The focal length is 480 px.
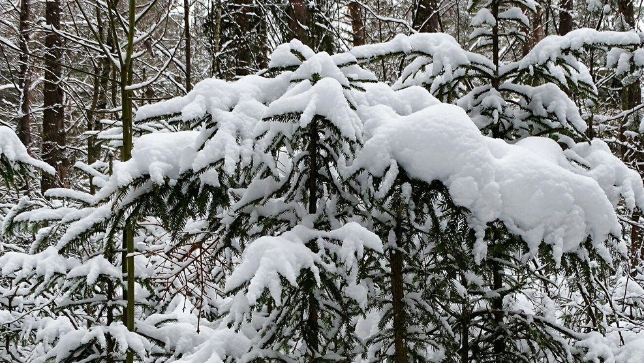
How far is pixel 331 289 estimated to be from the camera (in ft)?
6.89

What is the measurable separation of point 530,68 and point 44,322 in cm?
358

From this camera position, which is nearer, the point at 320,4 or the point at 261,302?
the point at 261,302

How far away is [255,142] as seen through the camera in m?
2.04

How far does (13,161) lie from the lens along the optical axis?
3809mm

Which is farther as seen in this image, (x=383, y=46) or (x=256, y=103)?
(x=383, y=46)

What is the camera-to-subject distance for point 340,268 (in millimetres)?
2065

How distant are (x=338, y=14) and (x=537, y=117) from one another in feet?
22.8

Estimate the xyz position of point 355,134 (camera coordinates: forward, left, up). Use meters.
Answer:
(1.96, -0.14, 0.19)

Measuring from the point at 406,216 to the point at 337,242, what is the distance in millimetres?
417

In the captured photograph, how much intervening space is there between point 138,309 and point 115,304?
1602 mm

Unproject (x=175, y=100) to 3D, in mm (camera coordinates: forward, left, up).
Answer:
(2087, 619, 344)

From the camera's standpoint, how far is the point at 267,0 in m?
7.04

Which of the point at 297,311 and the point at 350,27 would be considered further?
the point at 350,27

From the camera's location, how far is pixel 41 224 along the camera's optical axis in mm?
3199

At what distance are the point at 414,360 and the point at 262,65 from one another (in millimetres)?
7457

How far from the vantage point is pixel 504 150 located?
2234mm

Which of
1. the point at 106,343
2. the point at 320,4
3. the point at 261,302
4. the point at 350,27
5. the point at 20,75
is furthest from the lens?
the point at 350,27

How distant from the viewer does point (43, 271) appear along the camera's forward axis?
2885 mm

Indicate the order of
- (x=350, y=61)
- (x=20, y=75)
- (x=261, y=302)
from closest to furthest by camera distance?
(x=261, y=302), (x=350, y=61), (x=20, y=75)

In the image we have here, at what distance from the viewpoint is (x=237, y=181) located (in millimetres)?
1986

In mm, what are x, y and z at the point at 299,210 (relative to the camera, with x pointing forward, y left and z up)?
(2298, 104, -138)

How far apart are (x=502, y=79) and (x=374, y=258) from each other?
1496 mm
